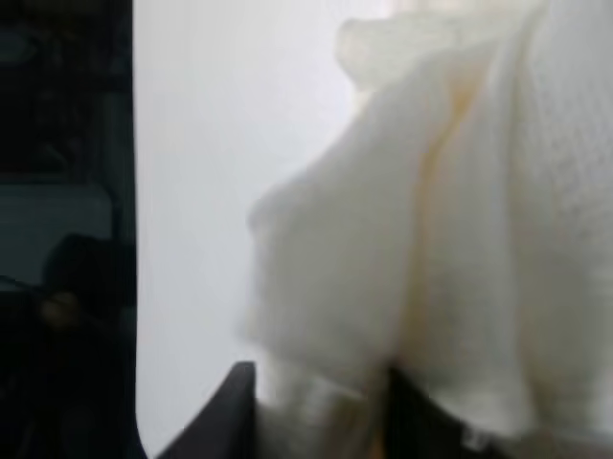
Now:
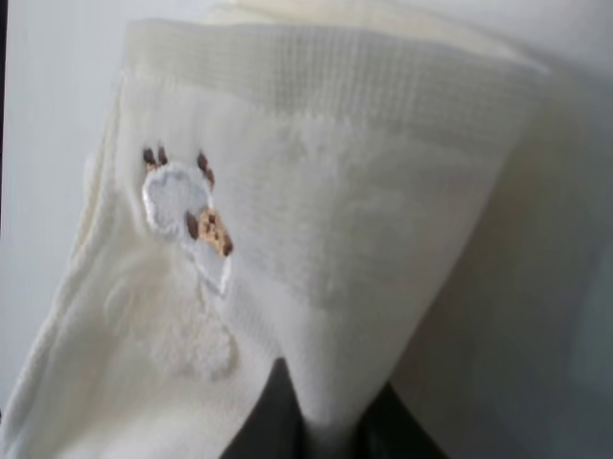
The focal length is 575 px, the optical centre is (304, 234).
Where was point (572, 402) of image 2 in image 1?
on the gripper
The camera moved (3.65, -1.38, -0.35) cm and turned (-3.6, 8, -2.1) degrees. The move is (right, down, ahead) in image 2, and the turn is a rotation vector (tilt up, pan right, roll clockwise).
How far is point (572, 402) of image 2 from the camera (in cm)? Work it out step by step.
Same point in image 1: it moves with the camera, so can't triangulate
Depth by eye ≈ 9.8 cm
